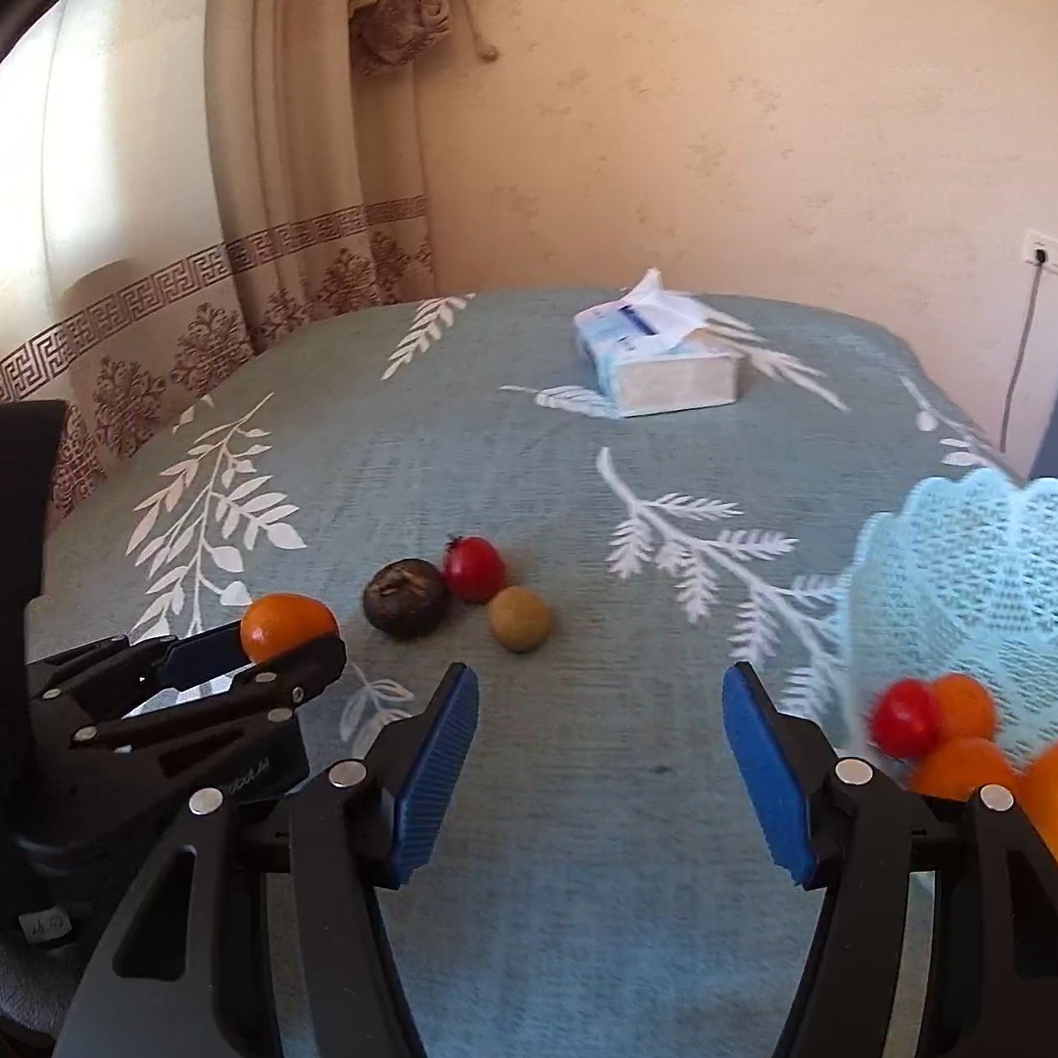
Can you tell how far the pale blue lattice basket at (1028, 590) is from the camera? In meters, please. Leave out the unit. 0.189
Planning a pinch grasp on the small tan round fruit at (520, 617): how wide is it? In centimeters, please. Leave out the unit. 2.7
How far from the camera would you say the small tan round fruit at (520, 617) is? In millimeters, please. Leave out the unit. 205
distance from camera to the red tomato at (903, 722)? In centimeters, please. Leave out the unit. 13.4
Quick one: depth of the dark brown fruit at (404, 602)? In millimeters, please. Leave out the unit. 211
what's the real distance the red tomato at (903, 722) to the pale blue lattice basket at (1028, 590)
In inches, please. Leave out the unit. 5.4
